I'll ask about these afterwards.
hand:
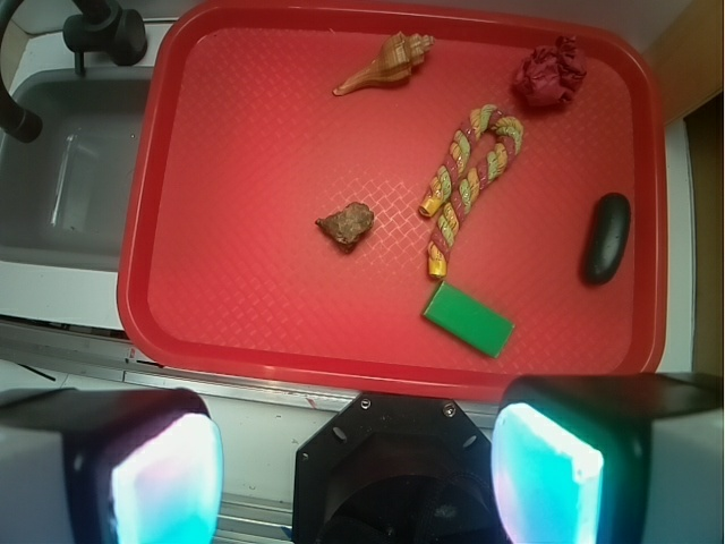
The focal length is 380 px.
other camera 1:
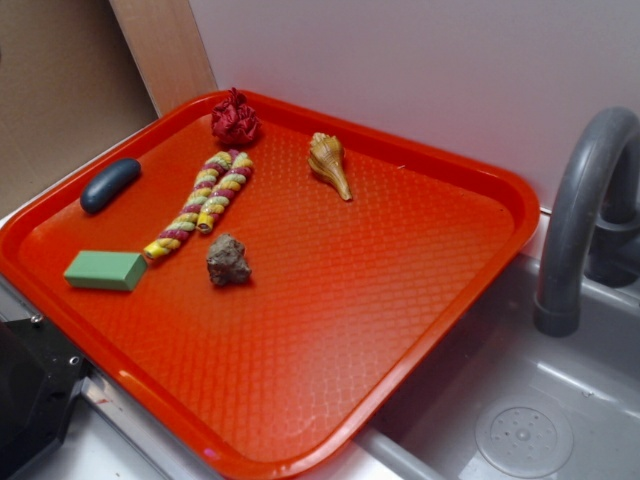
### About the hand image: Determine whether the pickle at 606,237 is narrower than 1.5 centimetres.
No

